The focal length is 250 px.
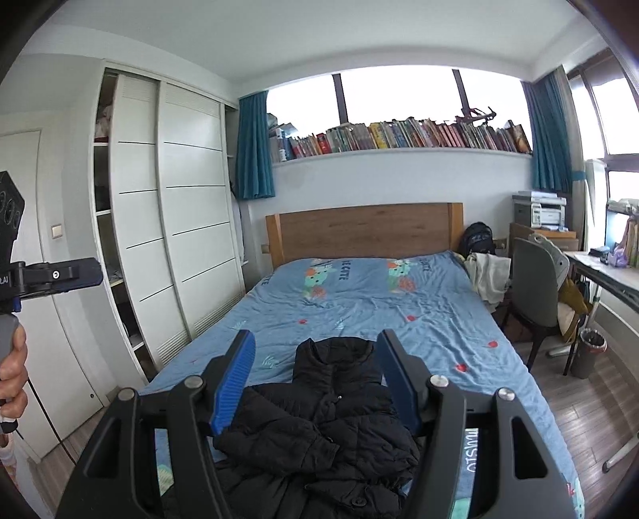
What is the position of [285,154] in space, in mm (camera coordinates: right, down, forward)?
(-256, -938, 1840)

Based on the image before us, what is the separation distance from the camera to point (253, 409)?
22.66 inches

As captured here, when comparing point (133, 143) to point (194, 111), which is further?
point (194, 111)

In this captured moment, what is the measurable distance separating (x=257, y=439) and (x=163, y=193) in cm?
136.2

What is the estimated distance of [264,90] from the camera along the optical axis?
173.2 cm

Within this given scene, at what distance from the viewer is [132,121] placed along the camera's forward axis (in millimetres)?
903

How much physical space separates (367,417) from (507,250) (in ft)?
5.96

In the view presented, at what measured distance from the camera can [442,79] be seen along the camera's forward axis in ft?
4.71

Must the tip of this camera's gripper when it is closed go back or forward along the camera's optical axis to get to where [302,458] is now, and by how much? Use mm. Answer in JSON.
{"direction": "forward", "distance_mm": 276}

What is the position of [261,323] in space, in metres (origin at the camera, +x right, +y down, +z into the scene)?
(-0.286, 0.287, 1.234)

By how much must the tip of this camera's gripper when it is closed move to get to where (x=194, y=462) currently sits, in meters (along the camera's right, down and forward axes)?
(-0.033, 0.014, -0.087)

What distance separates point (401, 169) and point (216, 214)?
1425 mm

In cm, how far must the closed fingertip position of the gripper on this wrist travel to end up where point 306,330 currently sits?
103.0

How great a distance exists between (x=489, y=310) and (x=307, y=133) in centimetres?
197.9

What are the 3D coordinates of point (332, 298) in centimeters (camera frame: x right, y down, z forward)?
(9.2, 17.3, 145.0)

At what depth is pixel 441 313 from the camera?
109.6 centimetres

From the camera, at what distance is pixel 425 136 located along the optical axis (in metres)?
1.52

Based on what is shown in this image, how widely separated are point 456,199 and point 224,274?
1.87m

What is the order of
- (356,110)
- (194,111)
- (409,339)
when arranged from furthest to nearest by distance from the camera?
(356,110) > (194,111) > (409,339)

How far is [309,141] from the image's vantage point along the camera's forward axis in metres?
1.81

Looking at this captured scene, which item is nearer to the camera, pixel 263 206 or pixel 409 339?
pixel 409 339

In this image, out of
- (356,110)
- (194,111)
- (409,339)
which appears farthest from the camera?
(356,110)

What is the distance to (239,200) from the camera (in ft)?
6.63

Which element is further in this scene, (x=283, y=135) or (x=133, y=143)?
(x=283, y=135)

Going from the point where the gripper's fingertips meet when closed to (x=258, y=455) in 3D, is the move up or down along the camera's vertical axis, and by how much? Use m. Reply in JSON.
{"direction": "down", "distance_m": 0.381}

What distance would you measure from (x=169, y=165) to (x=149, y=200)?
10.60 inches

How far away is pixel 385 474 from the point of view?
1.182 feet
